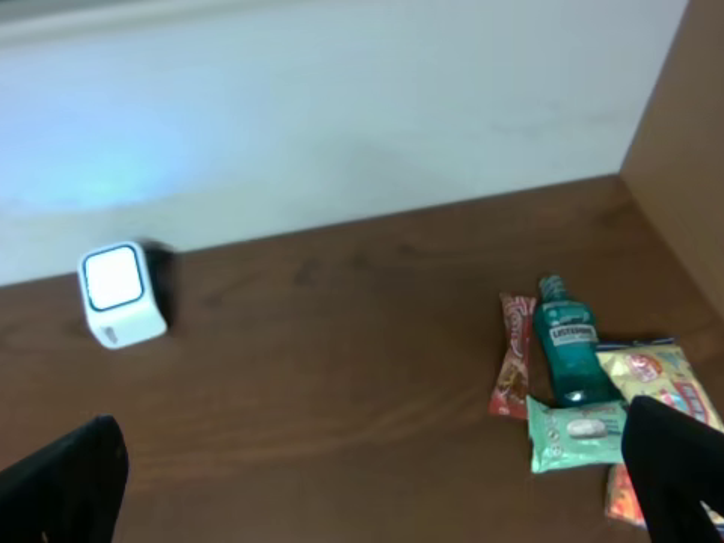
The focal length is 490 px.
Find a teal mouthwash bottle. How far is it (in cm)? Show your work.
Position in the image: (566, 344)
Endpoints: (549, 276), (588, 403)
Apparent size = sqrt((588 - 549)**2 + (403 - 276)**2) = 133 px
True size ~ 17.6 cm
Depth = focal length * true size / apparent size = 490 * 17.6 / 133 = 64.8 cm
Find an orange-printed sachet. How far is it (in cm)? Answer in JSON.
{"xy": [653, 377], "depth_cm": 54.6}
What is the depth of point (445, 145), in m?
0.703
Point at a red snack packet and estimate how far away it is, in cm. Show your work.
Position in the image: (510, 355)
Endpoints: (507, 416), (518, 296)
Apparent size = sqrt((518 - 507)**2 + (416 - 296)**2) = 121 px
True size ~ 16.3 cm
Depth = focal length * true size / apparent size = 490 * 16.3 / 121 = 66.0 cm
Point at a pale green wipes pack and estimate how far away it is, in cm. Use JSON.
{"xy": [573, 433], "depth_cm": 54.5}
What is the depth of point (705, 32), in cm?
58.1
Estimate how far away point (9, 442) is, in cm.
62.4
